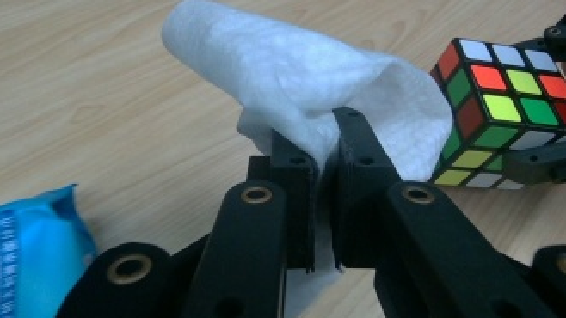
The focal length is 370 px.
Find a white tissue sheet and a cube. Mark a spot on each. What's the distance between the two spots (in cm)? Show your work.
White tissue sheet: at (291, 73), depth ≈ 9.3 cm
Cube: at (504, 85), depth ≈ 17.4 cm
Gap across the image ≈ 10.3 cm
Depth gap = 17.4 − 9.3 = 8.1 cm
Distance = √(gap across the image² + depth gap²) = √(10.3² + 8.1²) = 13.1 cm
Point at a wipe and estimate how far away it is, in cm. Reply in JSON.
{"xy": [7, 253], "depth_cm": 12.1}
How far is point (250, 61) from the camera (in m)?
0.09
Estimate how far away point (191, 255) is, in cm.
7.0
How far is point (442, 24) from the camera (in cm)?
35.1
